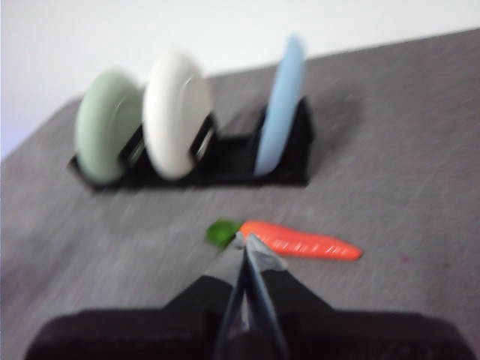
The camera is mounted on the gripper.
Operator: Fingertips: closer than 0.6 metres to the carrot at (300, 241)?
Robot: yes
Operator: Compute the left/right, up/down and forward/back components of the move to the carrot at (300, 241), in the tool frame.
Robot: right: 0.062 metres, down: 0.133 metres and forward: 0.217 metres
